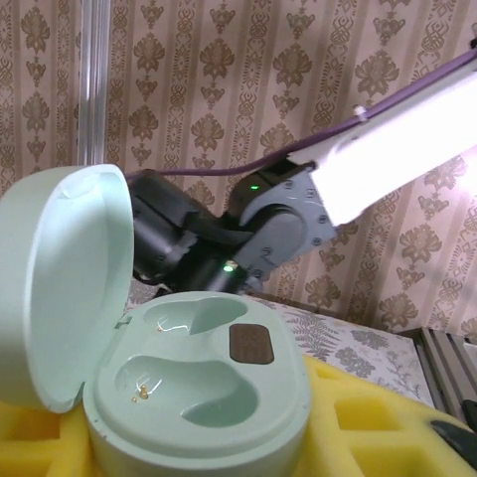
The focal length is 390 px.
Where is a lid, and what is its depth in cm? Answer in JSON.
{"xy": [55, 262], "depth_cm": 7.0}
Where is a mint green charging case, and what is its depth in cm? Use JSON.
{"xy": [236, 409], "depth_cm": 6.4}
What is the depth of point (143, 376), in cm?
6.9
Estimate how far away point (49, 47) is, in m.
0.69
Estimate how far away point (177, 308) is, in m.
0.10
